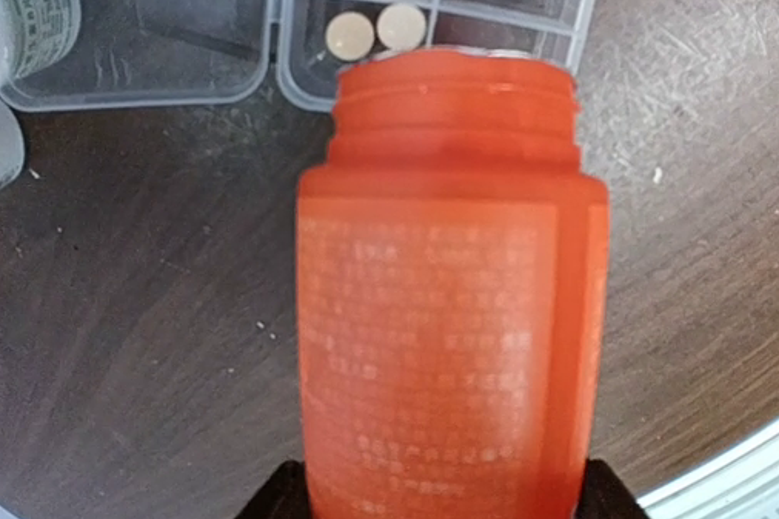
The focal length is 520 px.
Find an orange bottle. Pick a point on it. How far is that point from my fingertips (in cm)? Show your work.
Where the fingertips would meet: at (440, 490), depth ~ 9.3 cm
Orange bottle: at (454, 228), depth ~ 6.3 cm
Forward = object depth - fingertip depth = 6.3 - 9.3 = -3.0 cm
Right of the fingertips ~ 0.1 cm
Down from the fingertips ~ -5.2 cm
Total distance = sqrt(forward**2 + right**2 + down**2) = sqrt((-3.0)**2 + 0.1**2 + (-5.2)**2) = 6.0 cm
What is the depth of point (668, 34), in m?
0.117
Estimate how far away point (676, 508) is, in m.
0.229
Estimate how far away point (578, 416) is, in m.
0.072
